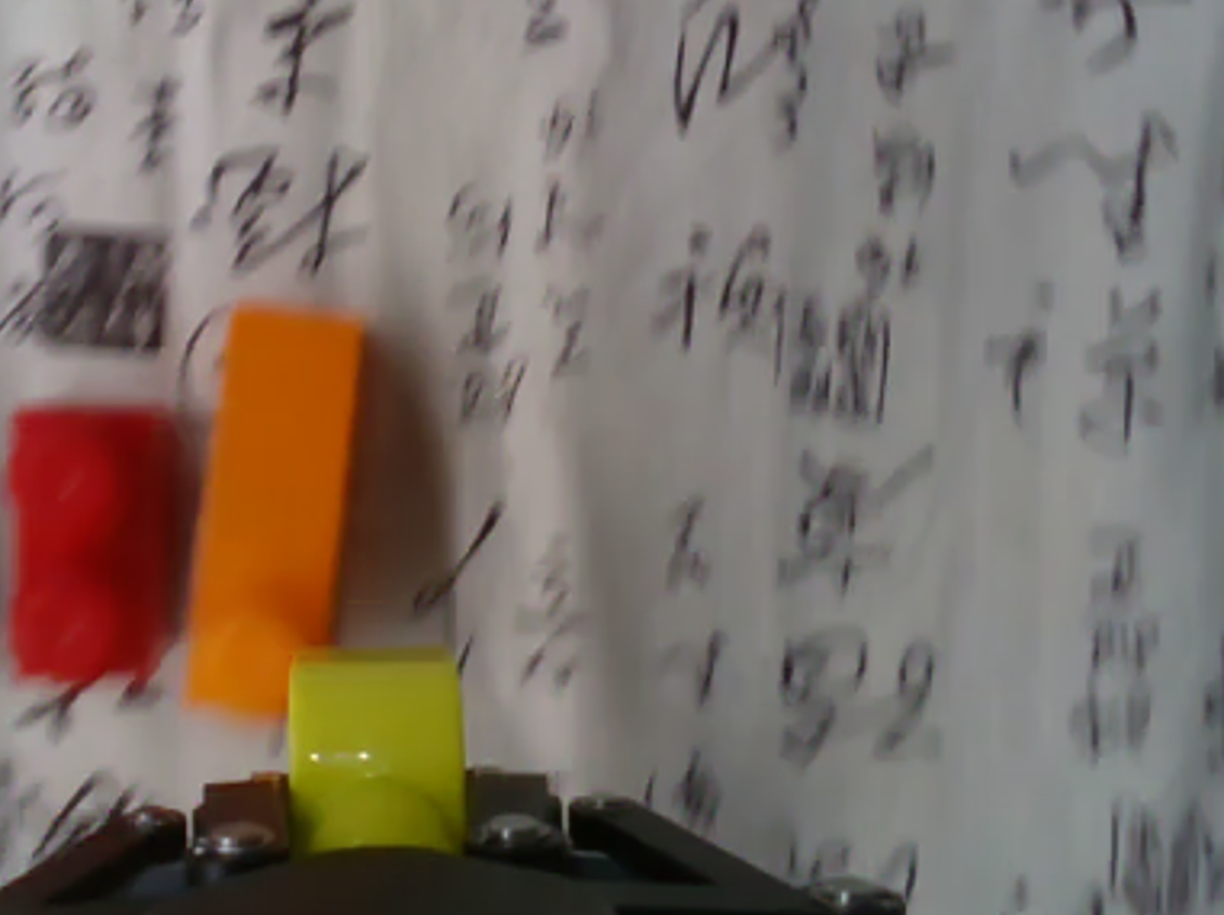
Give the depth of the orange brick at 268,557 relative to the camera.
(A) 8.0 inches
(B) 12.5 inches
B
What does the orange brick at 268,557 measure across?
(A) 1.2 inches
(B) 2.2 inches
(C) 3.9 inches
A
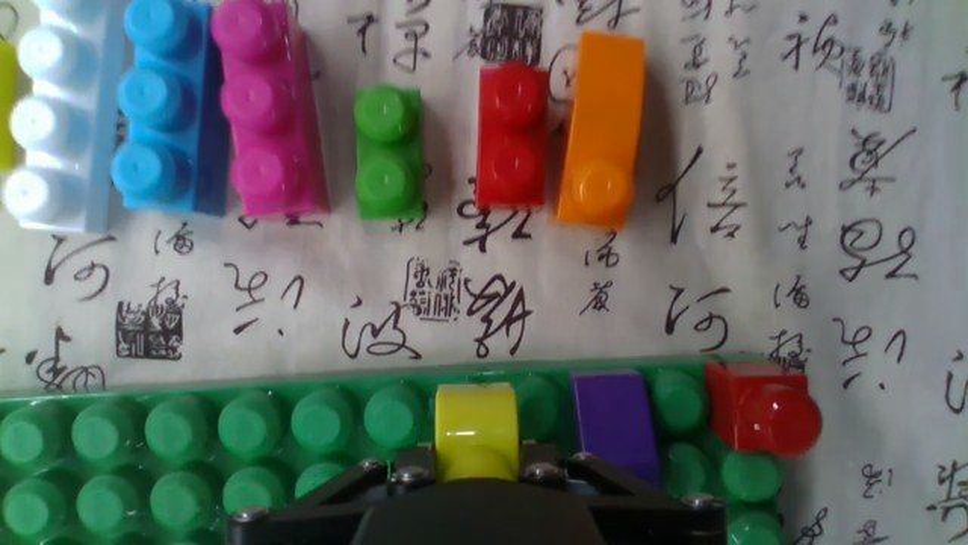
Give the depth of the orange brick at 610,80 relative to the camera.
(A) 12.2 inches
(B) 17.5 inches
A
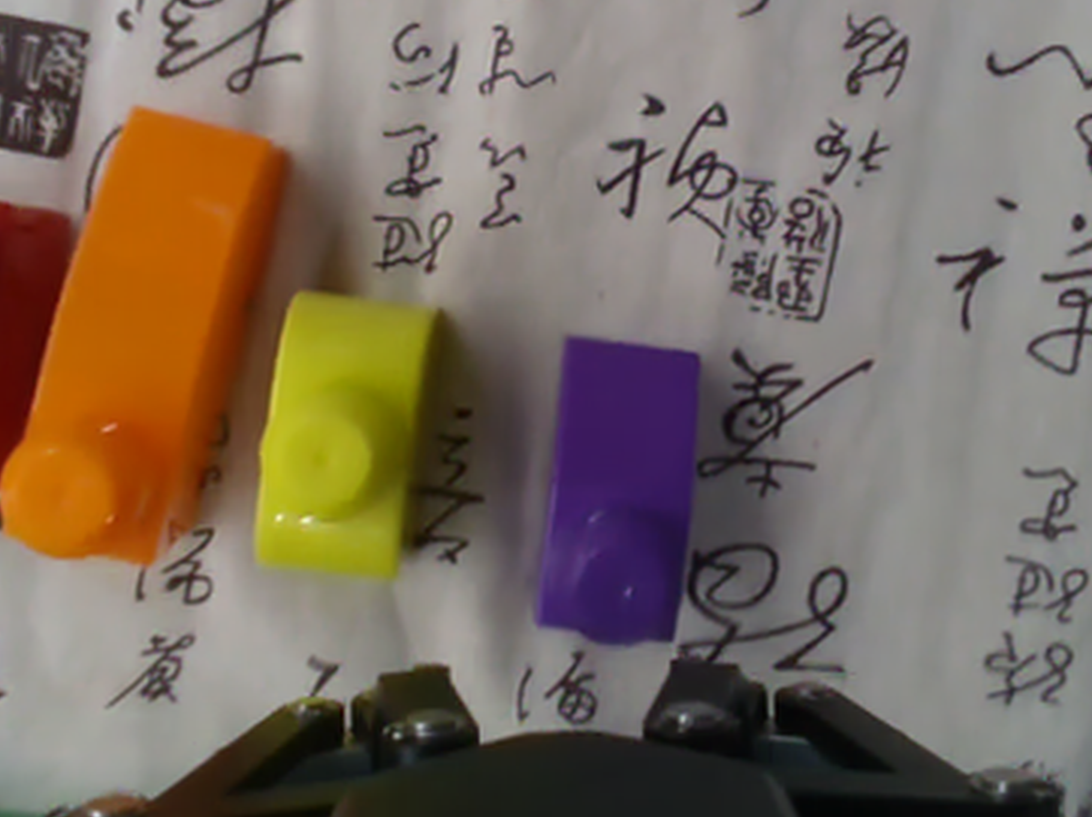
Give the depth of the purple brick at 625,408 relative to the camera.
(A) 24.7 inches
(B) 11.7 inches
B
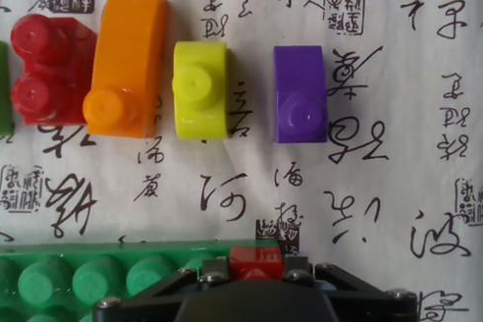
Give the depth of the orange brick at 120,100 relative to the camera.
(A) 9.5 inches
(B) 13.8 inches
(C) 6.5 inches
A
